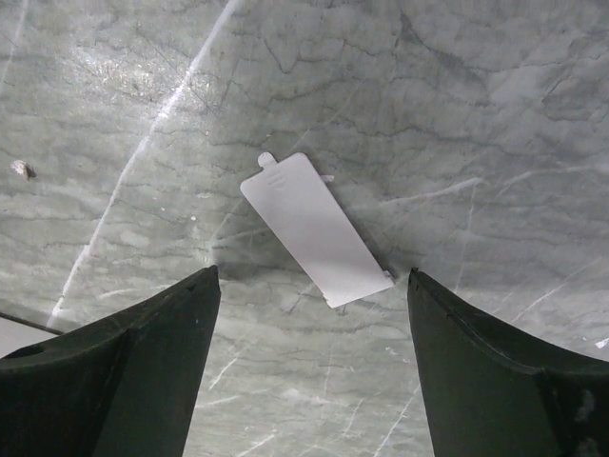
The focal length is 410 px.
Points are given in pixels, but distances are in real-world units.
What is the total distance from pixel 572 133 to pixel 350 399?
15.1 cm

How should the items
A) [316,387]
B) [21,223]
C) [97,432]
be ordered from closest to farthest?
[97,432] < [21,223] < [316,387]

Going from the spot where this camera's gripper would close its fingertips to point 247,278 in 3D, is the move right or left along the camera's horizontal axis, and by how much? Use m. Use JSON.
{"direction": "left", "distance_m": 0.024}

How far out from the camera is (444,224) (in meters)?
0.134

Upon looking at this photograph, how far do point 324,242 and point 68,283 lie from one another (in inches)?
4.15

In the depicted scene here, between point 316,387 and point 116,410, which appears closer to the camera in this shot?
point 116,410

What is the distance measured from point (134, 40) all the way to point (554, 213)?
0.133 meters

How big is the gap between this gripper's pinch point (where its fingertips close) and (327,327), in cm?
3.1

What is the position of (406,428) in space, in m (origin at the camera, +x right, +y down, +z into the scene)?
(0.054, 0.105, 0.213)

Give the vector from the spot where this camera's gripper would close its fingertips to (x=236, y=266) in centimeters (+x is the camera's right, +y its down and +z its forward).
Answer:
(-2.7, -0.4, 0.4)

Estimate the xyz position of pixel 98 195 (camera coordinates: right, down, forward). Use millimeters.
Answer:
(-68, -11, 141)

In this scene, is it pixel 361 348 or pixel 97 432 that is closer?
pixel 97 432

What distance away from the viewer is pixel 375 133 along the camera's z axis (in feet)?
0.385

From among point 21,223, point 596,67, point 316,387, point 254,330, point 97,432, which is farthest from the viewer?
point 316,387

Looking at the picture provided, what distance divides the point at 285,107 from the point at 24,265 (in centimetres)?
12.4

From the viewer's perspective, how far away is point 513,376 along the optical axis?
0.062 meters

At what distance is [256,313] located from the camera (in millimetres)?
168

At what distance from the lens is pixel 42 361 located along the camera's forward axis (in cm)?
6.9

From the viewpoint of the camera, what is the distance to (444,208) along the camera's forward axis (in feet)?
0.427

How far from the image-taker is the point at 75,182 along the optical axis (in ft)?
0.453

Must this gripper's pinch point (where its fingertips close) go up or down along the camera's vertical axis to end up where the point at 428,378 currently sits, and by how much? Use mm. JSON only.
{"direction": "down", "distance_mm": 25}

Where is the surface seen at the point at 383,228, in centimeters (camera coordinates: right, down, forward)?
(2.7, 0.0, 13.7)

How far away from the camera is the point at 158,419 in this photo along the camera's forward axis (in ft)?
0.328

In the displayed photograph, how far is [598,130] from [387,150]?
0.058 metres

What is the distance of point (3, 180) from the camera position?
5.54 inches

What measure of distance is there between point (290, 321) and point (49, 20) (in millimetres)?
125

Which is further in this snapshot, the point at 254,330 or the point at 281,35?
the point at 254,330
